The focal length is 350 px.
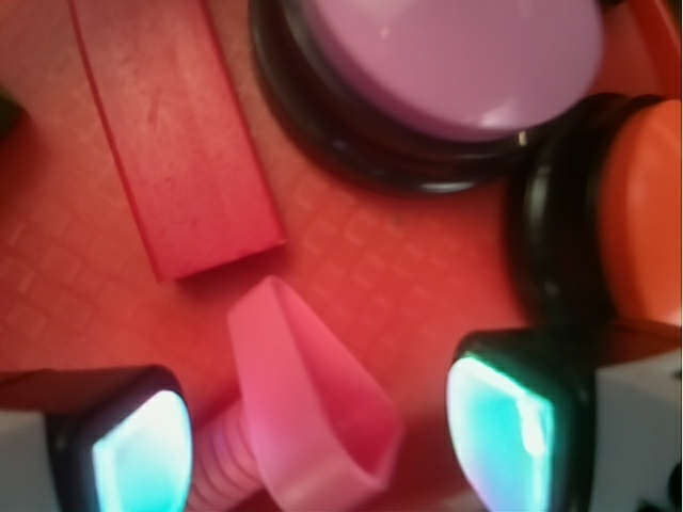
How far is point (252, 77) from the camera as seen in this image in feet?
0.30

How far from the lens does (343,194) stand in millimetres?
94

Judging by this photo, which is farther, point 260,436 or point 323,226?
point 323,226

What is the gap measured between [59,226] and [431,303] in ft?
0.32

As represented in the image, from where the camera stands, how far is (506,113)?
6.7 cm

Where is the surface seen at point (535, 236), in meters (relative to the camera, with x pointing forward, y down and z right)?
(0.090, -0.006, 0.055)

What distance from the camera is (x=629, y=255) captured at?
0.07 m

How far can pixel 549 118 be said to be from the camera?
0.07 metres

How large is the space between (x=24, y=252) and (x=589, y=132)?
14.5 cm

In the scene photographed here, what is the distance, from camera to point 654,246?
0.236 ft

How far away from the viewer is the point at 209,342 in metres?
0.09

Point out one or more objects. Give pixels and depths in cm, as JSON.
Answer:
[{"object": "red rectangular block", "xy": [176, 138], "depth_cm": 7.3}, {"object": "orange button", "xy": [641, 223], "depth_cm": 7.2}, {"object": "pink toy bolt", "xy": [308, 416], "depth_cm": 5.2}, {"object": "pink button", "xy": [459, 59], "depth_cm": 6.5}]

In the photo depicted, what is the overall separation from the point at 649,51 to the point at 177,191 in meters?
0.18

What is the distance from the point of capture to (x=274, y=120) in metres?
0.09

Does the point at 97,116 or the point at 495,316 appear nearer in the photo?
the point at 97,116

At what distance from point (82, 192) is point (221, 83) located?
1.69 inches

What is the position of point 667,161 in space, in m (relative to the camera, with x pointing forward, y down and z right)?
(0.073, -0.023, 0.080)

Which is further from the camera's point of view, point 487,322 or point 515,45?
point 487,322
